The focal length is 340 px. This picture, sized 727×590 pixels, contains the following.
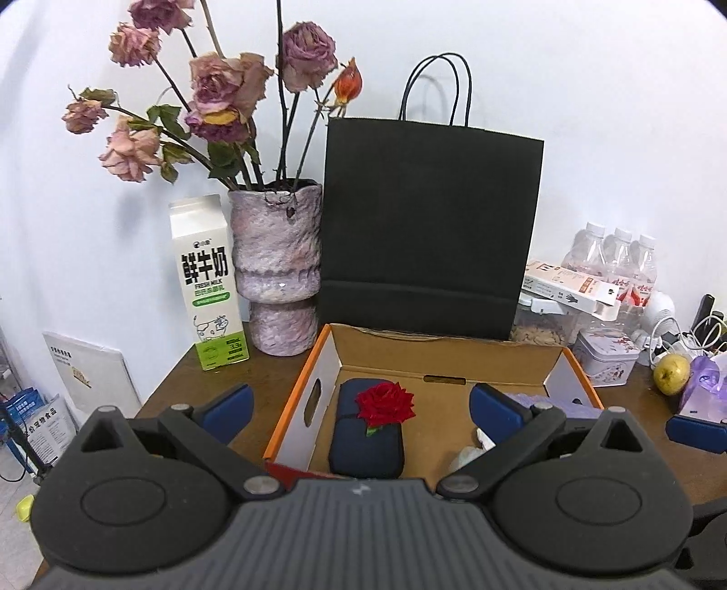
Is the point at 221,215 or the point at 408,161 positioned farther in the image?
the point at 221,215

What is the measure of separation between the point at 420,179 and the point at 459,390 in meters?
0.268

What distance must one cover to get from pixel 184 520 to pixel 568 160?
1.844 ft

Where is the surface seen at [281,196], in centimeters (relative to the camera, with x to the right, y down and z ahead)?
(-9.2, -12.0, 36.4)

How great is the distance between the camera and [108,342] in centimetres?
68.3

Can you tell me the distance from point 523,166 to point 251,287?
1.175 feet

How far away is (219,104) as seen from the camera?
0.822ft

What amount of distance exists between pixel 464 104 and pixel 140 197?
572mm

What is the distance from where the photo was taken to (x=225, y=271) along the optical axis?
0.400 m

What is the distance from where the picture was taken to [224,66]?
0.228 meters

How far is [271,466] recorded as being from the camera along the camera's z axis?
23.7 centimetres

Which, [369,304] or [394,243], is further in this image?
[369,304]

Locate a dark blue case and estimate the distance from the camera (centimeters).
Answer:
(366, 443), 30.2 centimeters

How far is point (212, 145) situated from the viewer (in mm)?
348

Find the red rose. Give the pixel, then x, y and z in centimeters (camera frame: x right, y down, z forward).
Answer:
(385, 402), at (2.3, 9.7, 31.9)

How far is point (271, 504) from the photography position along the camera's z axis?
5.2 cm

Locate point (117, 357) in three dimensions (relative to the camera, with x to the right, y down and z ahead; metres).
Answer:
(-0.619, 0.140, 0.690)

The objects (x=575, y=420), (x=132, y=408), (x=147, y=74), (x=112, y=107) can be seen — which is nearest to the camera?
(x=575, y=420)

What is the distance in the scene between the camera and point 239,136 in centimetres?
29.6
